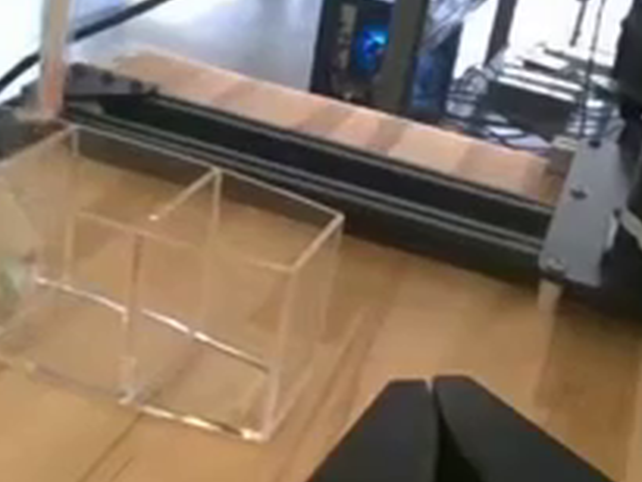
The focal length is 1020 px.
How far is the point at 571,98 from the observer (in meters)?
2.66

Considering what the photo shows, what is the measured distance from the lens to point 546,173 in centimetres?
65.1

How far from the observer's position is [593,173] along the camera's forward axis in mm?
596

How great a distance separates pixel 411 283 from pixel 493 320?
46 millimetres

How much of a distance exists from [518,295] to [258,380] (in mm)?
161

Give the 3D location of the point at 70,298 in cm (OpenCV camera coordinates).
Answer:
(-11.2, 2.6, 45.6)

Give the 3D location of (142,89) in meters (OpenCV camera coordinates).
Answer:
(-0.111, -0.095, 0.635)

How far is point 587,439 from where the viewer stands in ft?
1.38

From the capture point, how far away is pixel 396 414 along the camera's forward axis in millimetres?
94

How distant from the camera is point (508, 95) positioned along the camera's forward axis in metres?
2.63

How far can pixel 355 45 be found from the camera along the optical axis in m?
2.36

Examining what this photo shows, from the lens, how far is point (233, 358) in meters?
0.44

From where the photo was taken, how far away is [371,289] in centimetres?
50.6

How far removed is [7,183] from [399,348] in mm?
185

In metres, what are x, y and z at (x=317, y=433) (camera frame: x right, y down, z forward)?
(-0.001, 0.076, 0.401)

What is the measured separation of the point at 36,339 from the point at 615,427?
24.9 cm

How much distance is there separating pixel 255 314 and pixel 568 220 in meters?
0.19
